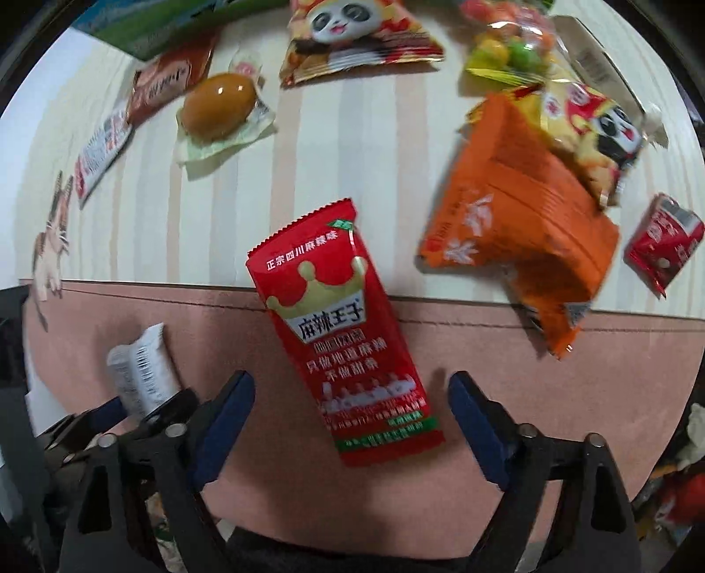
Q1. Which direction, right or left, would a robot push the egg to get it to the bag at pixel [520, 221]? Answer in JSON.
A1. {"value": "right"}

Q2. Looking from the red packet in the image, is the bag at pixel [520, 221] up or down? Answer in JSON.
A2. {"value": "up"}

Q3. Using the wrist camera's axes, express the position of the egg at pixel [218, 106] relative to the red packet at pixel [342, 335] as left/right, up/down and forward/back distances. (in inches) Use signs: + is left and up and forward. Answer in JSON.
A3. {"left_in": 2.5, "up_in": 4.6, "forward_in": -0.8}

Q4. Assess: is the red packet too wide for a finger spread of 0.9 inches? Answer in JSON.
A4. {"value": true}

